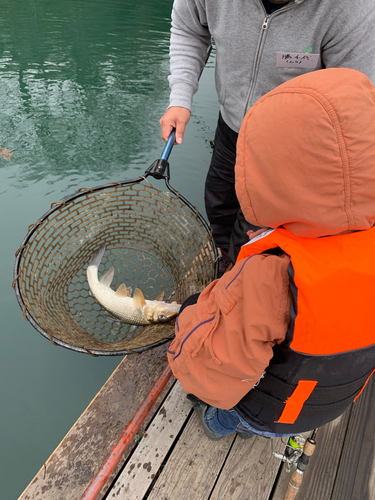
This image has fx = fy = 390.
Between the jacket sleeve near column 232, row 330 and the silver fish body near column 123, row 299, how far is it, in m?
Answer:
roughly 0.691 m
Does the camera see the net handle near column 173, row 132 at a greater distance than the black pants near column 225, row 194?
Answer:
no
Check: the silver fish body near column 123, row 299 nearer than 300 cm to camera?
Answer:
yes
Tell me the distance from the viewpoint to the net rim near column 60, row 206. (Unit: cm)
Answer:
roughly 106.0 cm
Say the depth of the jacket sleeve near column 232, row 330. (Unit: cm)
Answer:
roughly 67.7 cm
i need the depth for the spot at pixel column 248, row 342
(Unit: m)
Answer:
roughly 0.659 m
